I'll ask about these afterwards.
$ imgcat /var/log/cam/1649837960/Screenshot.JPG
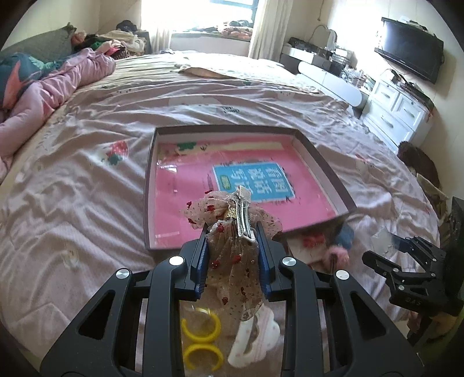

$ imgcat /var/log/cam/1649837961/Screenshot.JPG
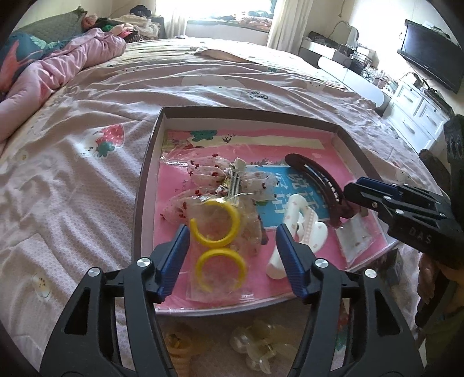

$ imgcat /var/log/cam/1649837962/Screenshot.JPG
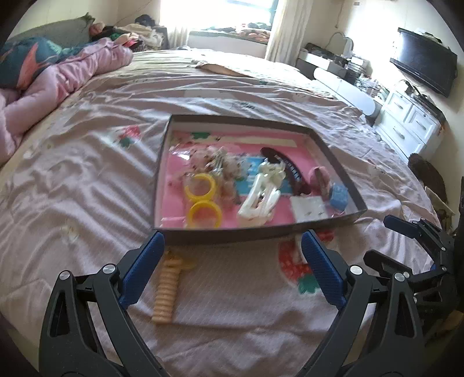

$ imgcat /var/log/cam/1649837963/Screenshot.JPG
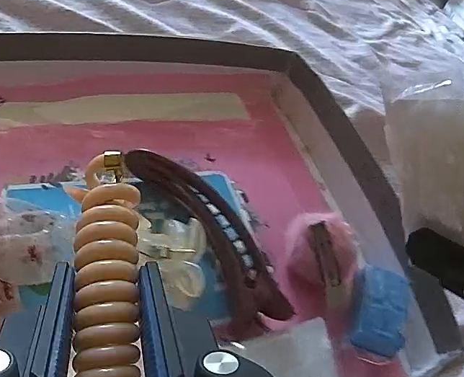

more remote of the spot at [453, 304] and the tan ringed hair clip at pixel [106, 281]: The spot at [453, 304].
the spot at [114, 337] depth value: 99 millimetres.
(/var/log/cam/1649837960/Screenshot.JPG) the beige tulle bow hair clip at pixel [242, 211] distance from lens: 121 millimetres.
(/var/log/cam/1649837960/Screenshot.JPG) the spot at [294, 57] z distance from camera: 1978 millimetres.
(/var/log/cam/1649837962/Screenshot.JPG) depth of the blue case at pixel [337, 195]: 244 millimetres.
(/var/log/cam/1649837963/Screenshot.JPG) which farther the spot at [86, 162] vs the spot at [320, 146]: The spot at [320, 146].
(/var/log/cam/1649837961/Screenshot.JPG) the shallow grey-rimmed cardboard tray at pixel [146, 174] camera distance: 145 millimetres.
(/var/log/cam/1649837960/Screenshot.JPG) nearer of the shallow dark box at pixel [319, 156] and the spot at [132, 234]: The spot at [132, 234].
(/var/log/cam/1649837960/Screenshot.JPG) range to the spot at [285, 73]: 1086 millimetres.
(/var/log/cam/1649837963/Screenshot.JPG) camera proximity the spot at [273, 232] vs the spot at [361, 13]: The spot at [273, 232].
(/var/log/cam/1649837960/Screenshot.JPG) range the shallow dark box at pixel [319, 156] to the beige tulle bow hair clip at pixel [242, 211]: 271 millimetres.
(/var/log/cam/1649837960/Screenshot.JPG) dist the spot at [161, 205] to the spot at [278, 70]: 1346 millimetres.
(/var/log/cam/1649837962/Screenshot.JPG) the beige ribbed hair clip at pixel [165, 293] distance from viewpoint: 131 millimetres.
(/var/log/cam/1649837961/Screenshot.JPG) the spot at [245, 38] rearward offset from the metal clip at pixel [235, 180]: 1804 millimetres.
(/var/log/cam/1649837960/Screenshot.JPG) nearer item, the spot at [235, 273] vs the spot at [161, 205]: The spot at [235, 273].
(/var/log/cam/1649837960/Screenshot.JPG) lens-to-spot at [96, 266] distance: 146 millimetres.
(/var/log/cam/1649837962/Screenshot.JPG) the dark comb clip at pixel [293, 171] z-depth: 260 millimetres.
